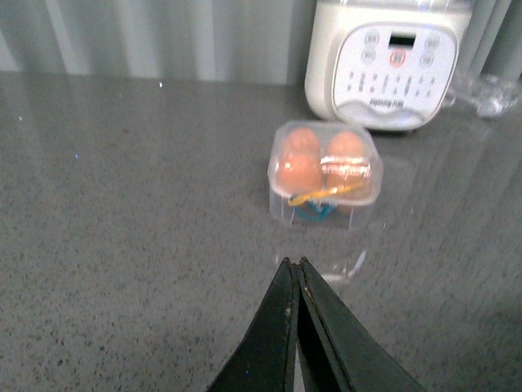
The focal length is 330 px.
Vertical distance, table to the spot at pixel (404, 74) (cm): 9.4
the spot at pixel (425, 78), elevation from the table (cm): 9.1
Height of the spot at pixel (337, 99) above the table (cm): 5.6
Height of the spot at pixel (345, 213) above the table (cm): 1.9
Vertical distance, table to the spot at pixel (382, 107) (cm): 5.0
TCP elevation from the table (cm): 11.1
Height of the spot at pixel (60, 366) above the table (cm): 0.0
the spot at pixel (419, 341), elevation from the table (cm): 0.0
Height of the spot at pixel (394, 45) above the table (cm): 12.6
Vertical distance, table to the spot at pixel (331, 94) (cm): 6.0
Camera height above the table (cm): 18.5
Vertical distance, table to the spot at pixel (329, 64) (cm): 9.6
